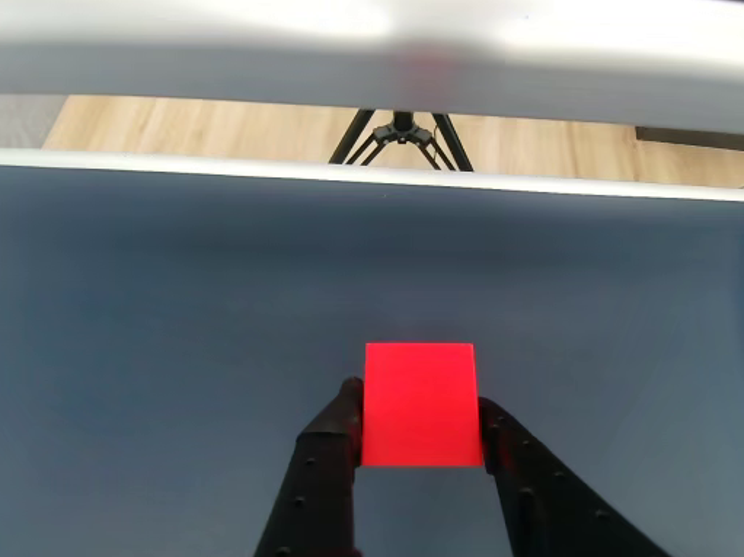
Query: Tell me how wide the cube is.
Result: roughly 1.5 inches
